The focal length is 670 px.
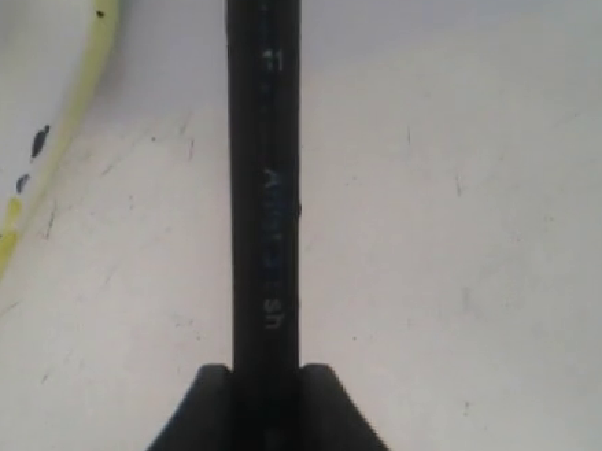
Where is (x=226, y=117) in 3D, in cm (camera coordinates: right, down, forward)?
(-1.8, -2.6, 16.4)

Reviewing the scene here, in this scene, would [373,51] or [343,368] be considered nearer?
[373,51]

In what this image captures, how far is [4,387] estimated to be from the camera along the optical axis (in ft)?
0.570

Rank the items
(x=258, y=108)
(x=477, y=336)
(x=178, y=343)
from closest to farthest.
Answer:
(x=258, y=108), (x=178, y=343), (x=477, y=336)

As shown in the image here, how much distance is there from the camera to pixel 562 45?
7.10 inches

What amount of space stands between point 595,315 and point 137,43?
0.156 m

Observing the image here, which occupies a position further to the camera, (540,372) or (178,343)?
(540,372)

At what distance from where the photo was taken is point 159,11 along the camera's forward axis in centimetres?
15.2

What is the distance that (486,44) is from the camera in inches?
6.89

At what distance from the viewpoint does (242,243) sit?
0.337 feet

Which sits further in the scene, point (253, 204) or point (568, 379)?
point (568, 379)

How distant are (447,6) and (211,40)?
0.059 m

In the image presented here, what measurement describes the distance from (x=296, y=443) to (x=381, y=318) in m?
0.094

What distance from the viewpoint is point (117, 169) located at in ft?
0.532

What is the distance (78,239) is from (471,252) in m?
0.107

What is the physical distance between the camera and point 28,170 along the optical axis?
0.146 meters

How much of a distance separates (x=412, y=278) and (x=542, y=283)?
4.1 centimetres

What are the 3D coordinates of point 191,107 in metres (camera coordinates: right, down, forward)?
(-0.026, -0.028, 0.161)

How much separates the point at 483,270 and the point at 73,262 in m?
0.113

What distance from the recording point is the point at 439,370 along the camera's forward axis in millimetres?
205

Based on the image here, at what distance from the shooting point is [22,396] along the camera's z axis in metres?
0.176

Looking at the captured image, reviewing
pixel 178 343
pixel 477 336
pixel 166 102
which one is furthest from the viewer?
pixel 477 336

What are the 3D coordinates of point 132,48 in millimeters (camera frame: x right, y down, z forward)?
(-39, -41, 154)
